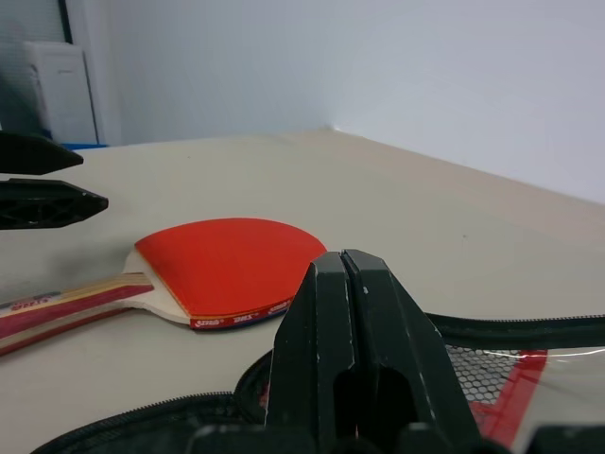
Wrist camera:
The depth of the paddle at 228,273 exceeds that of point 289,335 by 22 cm.
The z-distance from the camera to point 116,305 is 25 cm.
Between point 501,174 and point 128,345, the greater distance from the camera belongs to point 501,174.
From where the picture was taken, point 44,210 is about 22 cm away.
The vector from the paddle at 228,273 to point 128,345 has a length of 8 cm.
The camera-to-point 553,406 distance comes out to 20 cm.
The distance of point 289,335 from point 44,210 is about 21 cm.
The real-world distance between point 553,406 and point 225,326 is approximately 19 cm.
